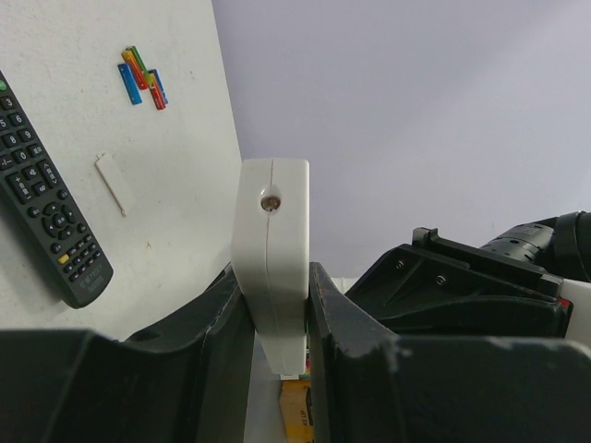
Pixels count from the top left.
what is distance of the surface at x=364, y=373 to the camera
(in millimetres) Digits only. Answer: 44
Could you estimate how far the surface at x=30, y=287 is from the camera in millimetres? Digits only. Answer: 252
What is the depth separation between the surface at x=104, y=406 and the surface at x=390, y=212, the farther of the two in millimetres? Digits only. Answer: 773
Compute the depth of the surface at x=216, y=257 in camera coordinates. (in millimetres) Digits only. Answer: 593
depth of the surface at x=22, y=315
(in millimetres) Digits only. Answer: 244
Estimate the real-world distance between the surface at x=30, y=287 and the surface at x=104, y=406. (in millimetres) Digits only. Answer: 272
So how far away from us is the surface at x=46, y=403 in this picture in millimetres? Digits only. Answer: 30
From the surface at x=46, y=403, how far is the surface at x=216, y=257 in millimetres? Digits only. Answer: 574
